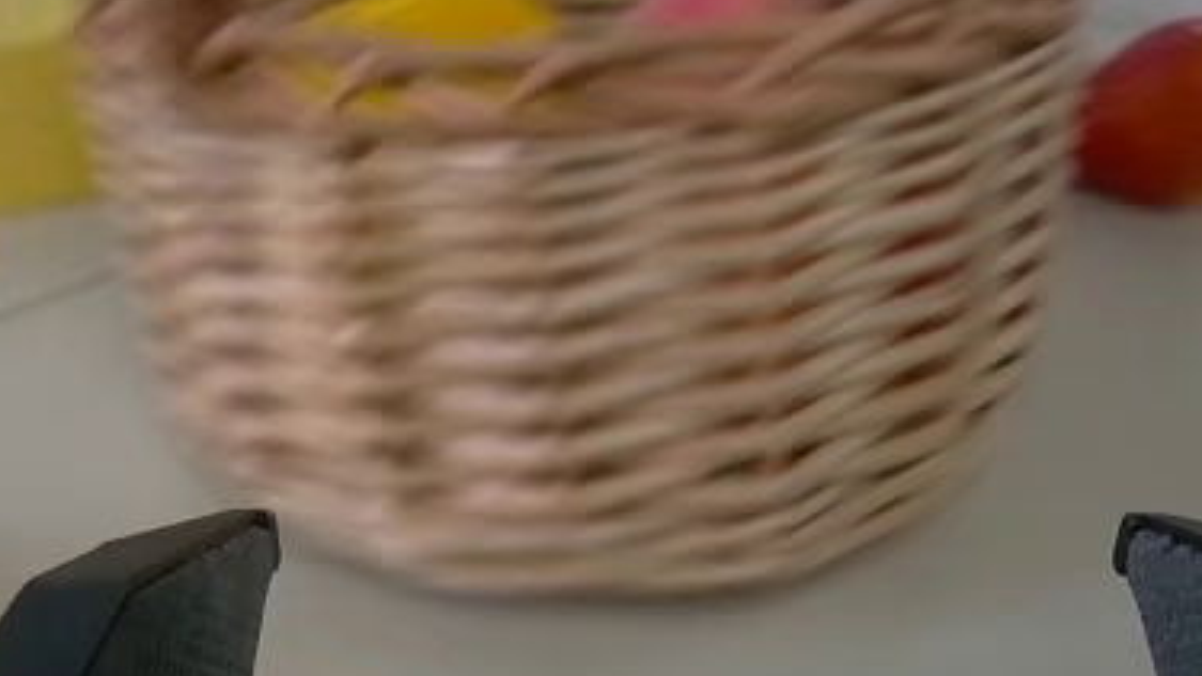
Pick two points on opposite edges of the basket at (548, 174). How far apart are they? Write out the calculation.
Physical size ≈ 17.6 cm
Edge pixels: (87, 105), (1048, 250)
Apparent size = sqrt((1048 - 87)^2 + (250 - 105)^2) = 972 px
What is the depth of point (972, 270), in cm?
22.2
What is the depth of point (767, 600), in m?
0.243
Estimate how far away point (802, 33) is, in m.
0.186
